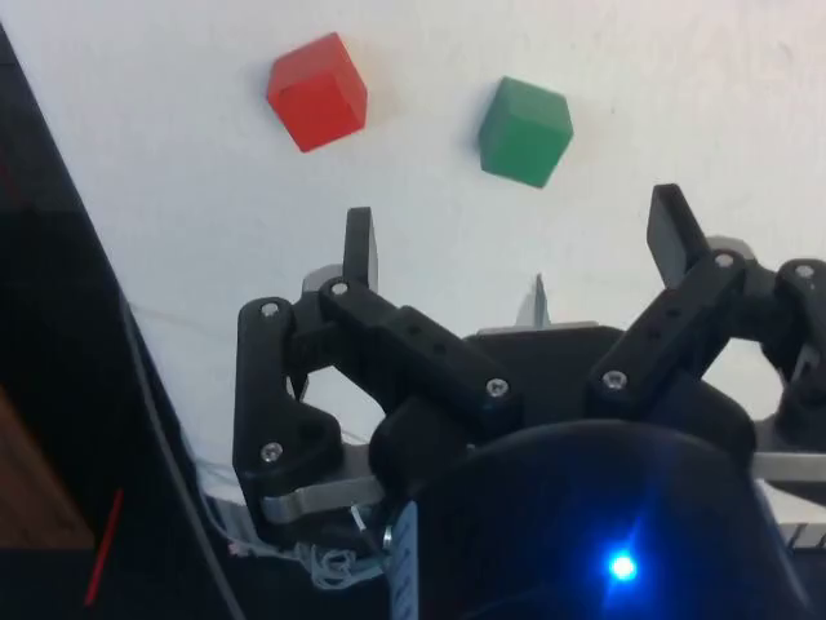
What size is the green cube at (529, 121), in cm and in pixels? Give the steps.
Actual size ≈ 6.6 cm
Edge pixels: (510, 177), (541, 89)
Size in pixels = √((541 - 510)² + (177 - 89)²) = 93 px
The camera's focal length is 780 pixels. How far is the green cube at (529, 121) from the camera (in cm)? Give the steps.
Distance from the camera = focal length · actual size / size in pixels = 780 · 6.6 / 93 = 55.4 cm
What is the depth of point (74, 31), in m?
0.54
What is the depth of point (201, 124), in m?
0.59
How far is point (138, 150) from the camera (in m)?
0.61
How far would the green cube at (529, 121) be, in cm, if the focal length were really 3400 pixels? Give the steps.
Distance from the camera = focal length · actual size / size in pixels = 3400 · 6.6 / 93 = 241.3 cm
